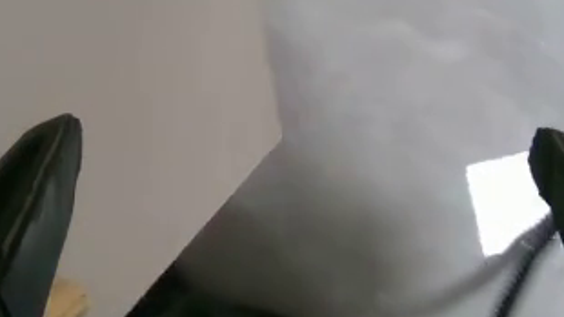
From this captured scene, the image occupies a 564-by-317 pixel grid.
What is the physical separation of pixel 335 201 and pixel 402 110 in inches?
5.27

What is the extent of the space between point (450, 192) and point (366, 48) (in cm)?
19.1

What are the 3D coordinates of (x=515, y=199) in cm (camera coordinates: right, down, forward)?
(26.5, 4.7, 67.8)

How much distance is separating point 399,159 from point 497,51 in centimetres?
15.7

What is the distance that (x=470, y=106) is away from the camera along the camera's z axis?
25.96 inches

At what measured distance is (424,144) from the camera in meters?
0.679

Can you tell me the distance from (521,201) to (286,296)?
0.998 feet

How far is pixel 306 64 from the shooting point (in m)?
0.679

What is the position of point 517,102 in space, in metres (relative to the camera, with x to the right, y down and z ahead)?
(0.255, -0.060, 0.649)

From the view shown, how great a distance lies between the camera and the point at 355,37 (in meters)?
0.663

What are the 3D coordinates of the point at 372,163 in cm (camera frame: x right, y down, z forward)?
(10.4, 0.6, 69.4)

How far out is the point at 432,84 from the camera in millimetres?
660

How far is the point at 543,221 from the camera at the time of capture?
67.8 cm

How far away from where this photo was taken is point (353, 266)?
0.735 metres

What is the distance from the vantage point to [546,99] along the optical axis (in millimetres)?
645

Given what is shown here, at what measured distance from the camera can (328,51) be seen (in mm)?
672

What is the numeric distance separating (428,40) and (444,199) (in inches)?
7.18
